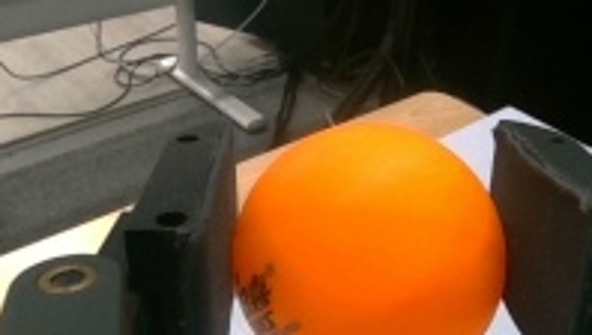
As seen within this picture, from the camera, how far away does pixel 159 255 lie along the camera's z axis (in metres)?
0.080

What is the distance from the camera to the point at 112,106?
2.054 metres

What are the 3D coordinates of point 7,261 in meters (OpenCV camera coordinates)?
(-0.216, 0.072, 0.491)

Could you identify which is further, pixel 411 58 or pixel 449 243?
pixel 411 58

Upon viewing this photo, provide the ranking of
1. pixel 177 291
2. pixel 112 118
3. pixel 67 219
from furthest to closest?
pixel 112 118 → pixel 67 219 → pixel 177 291

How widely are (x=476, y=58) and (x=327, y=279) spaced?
5.340 feet

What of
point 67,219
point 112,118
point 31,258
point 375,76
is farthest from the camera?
point 112,118

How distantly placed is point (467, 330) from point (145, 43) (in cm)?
248.0

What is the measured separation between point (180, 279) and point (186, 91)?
212.8 centimetres

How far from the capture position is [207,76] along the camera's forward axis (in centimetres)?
224.5

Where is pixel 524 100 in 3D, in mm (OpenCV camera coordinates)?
(545, -158, 1543)

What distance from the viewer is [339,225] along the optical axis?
0.309 ft

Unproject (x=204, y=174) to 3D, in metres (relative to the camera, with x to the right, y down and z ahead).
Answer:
(-0.013, 0.001, 0.095)

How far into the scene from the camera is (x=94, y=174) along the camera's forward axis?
5.738ft

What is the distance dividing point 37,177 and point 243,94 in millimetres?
724

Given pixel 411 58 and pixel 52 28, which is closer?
pixel 411 58

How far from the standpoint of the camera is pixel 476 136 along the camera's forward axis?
626mm

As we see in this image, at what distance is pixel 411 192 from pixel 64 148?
1882mm

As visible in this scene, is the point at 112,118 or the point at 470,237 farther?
the point at 112,118

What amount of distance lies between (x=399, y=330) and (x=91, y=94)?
7.074ft

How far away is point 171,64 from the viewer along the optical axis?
228.4 centimetres

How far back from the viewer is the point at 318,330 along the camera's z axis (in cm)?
9.3

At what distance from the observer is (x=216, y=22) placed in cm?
217.8
